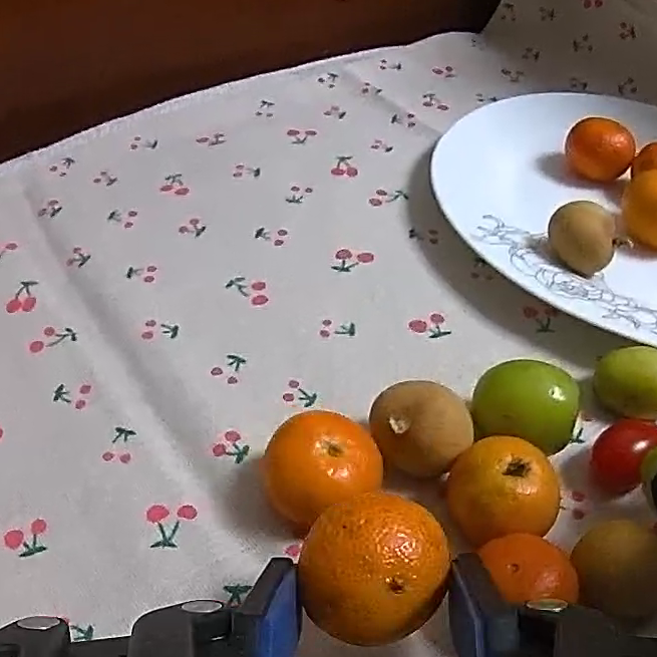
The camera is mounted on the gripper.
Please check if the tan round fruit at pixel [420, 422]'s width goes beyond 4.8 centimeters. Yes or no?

no

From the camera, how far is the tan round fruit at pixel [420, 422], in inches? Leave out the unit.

8.2

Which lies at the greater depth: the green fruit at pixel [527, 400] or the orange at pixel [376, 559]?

green fruit

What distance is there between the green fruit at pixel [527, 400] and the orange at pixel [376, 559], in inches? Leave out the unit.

3.5

